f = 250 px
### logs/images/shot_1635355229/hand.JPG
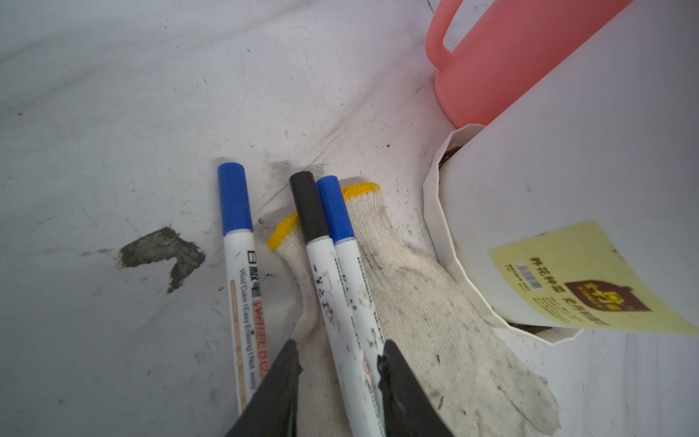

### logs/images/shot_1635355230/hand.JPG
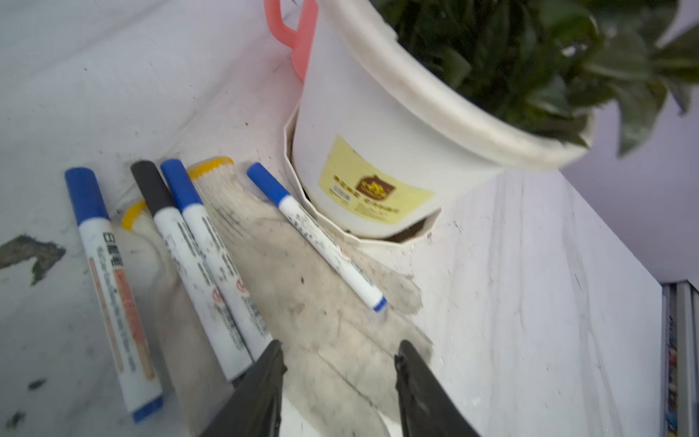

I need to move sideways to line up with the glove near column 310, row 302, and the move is 2.1 centimeters left.
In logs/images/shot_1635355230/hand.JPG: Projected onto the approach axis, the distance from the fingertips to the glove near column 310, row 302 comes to 6.6 centimeters.
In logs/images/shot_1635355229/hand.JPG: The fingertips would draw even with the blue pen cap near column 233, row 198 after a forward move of 5.1 centimeters.
